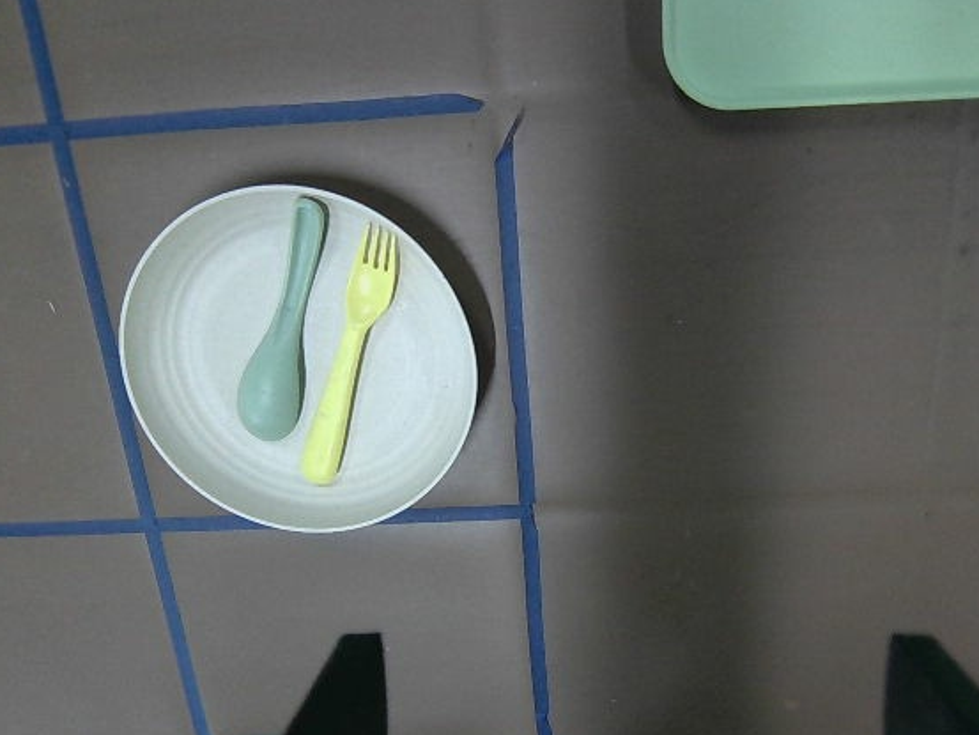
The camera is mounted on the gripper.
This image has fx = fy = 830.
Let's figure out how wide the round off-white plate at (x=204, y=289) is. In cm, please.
Around 20.0 centimetres, I'd say.
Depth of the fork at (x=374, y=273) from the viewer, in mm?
I'd say 457 millimetres.
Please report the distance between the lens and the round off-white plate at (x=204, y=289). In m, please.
Looks like 0.471 metres.
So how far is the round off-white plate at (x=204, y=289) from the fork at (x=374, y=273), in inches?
Roughly 4.0 inches in a straight line.
